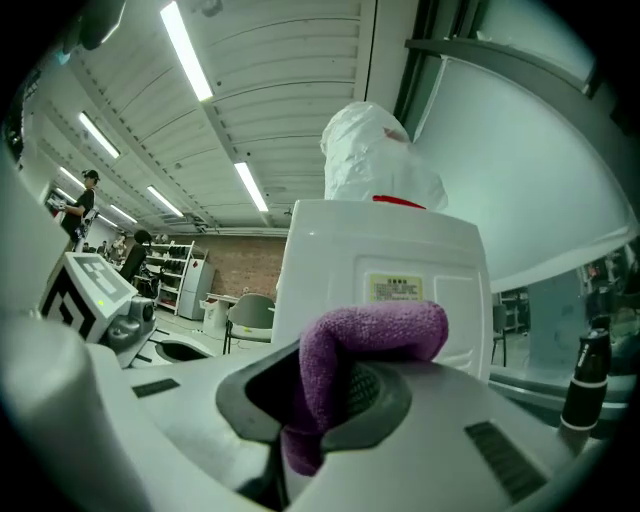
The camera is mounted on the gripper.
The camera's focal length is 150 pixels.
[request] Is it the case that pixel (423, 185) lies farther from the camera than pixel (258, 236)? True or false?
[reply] False
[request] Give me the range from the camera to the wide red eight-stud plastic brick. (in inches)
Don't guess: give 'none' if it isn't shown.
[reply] none
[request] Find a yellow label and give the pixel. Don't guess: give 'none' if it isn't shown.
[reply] (399, 288)
